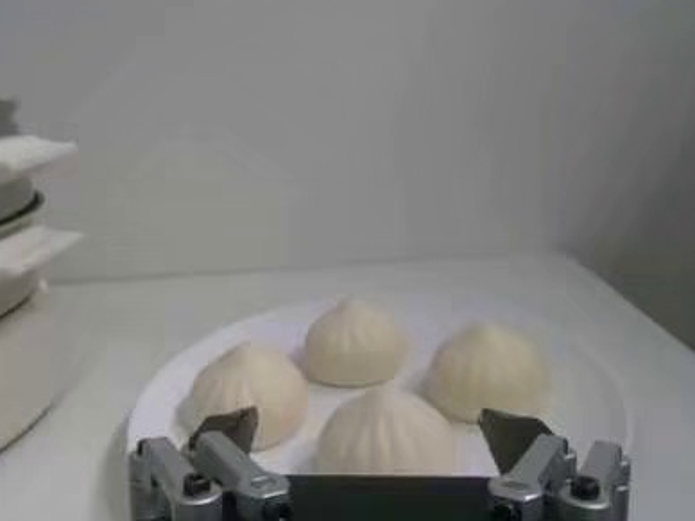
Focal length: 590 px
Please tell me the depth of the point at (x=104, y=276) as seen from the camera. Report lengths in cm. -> 72.0 centimeters.
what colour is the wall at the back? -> the wall at the back is grey.
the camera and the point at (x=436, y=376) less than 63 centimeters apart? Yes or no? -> Yes.
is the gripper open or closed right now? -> the gripper is open.
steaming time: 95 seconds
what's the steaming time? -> the steaming time is 95 seconds.
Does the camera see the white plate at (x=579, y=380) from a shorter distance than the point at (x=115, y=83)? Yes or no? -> Yes.
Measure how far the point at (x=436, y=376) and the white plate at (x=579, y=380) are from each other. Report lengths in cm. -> 11.1 centimeters.
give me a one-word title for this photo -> buns
